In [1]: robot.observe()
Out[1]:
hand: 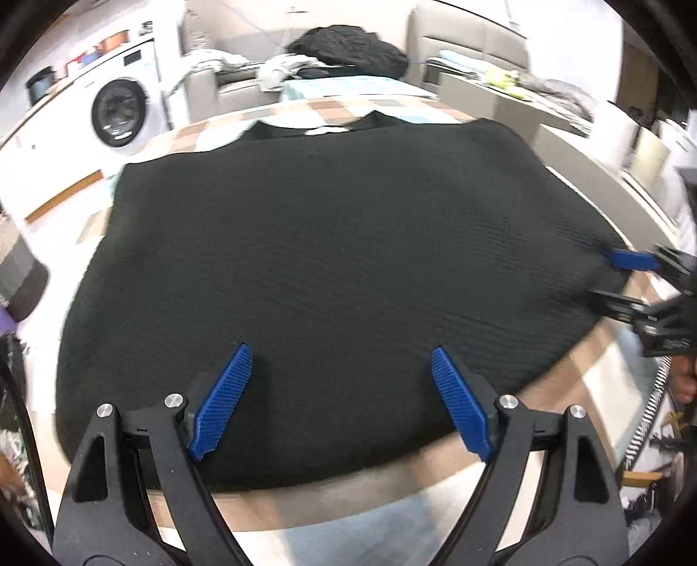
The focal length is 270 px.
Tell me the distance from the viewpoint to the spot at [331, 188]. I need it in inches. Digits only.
9.0

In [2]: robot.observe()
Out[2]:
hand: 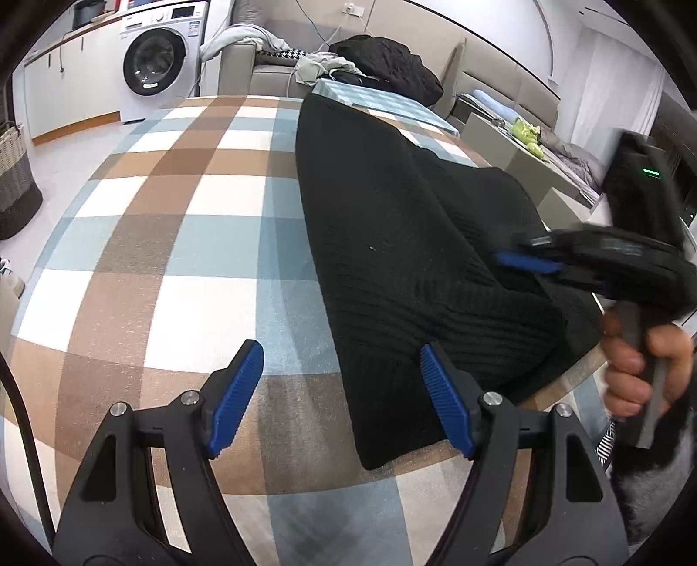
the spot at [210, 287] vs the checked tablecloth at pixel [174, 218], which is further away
checked tablecloth at pixel [174, 218]

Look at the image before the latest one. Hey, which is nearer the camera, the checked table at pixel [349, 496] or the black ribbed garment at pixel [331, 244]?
checked table

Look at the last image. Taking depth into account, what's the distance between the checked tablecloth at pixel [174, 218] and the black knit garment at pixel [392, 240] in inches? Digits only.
7.2

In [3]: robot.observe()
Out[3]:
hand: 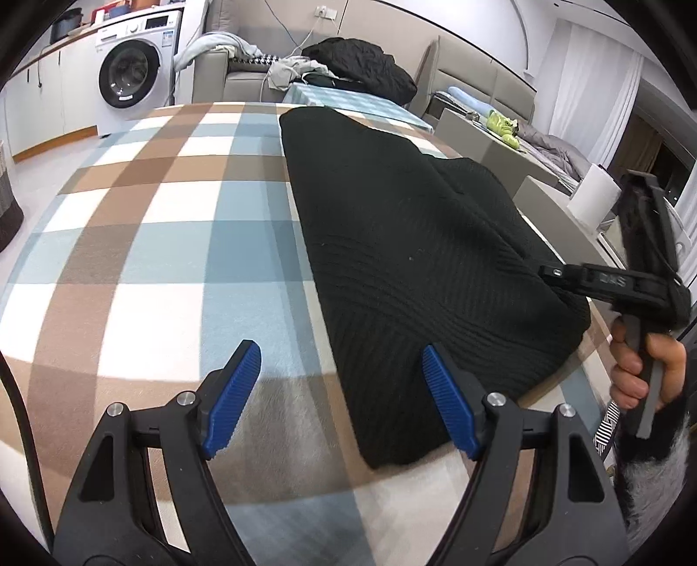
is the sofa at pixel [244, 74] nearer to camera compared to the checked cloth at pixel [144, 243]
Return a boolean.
false

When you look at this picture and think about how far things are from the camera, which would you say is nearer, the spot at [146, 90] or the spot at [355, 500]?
spot at [355, 500]

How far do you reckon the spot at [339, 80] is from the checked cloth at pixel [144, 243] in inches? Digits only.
73.9

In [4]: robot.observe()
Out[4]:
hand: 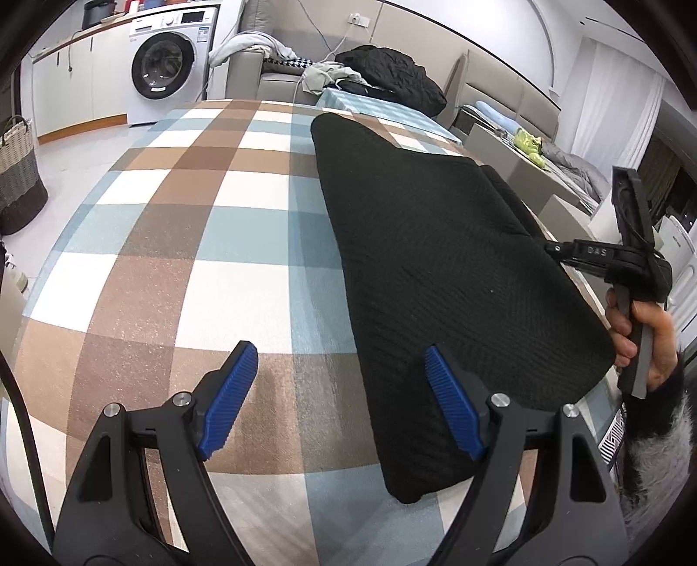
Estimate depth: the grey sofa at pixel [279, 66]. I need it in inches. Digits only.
57.4

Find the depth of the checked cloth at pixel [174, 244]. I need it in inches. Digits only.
7.1

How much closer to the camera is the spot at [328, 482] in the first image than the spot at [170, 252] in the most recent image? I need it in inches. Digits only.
3.2

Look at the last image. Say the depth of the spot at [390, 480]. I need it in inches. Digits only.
4.1

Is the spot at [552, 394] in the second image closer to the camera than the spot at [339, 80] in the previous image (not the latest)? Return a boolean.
true

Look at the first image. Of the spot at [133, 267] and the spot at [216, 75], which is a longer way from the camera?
spot at [216, 75]

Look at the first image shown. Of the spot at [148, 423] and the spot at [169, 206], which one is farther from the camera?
spot at [169, 206]

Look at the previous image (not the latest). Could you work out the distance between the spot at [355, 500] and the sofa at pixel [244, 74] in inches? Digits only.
82.4

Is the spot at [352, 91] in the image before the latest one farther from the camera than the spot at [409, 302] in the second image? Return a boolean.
true

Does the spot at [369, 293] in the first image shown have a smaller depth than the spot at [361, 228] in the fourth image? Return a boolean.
true

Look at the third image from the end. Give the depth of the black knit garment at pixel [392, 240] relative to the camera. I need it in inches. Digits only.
6.9

